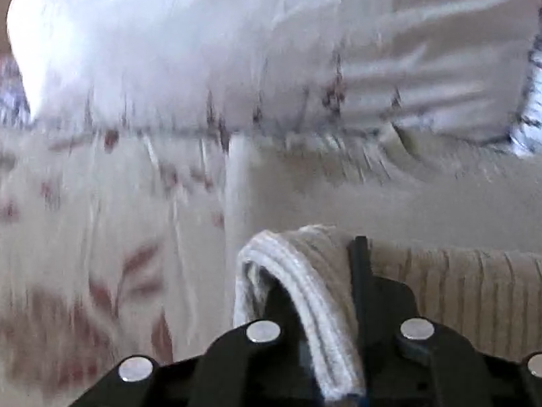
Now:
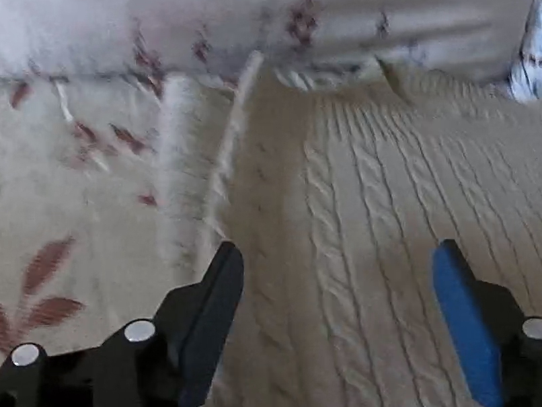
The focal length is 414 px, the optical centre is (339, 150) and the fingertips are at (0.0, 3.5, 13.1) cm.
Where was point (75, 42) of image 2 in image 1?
[160, 105]
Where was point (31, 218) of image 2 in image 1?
[128, 227]
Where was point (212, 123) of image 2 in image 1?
[266, 170]
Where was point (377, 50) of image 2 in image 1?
[393, 118]
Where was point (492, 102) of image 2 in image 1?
[491, 159]
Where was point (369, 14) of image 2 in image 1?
[385, 90]
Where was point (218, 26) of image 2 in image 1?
[270, 100]
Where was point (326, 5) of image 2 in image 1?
[351, 85]
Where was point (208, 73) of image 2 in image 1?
[263, 134]
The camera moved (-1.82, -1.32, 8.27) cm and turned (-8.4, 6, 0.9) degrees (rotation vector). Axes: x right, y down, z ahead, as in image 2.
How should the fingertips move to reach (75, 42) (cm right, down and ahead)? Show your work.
In image 1: (160, 105)
Lens distortion: too large to triangulate
Estimated depth ≈ 21.3 cm
Right of the camera ≈ -16.4 cm
Down from the camera ≈ -6.7 cm
From the fingertips = (right, down, depth) − fingertips = (-16.4, -6.7, 21.3) − (0.0, 3.5, 13.1) = (-16.4, -10.2, 8.2) cm
Would the fingertips close on that exact spot? no
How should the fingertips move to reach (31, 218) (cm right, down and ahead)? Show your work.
In image 1: (128, 227)
Lens distortion: too large to triangulate
Estimated depth ≈ 16.1 cm
Right of the camera ≈ -15.2 cm
Down from the camera ≈ 3.4 cm
From the fingertips = (right, down, depth) − fingertips = (-15.2, 3.4, 16.1) − (0.0, 3.5, 13.1) = (-15.2, -0.1, 3.0) cm
Would the fingertips close on that exact spot? no
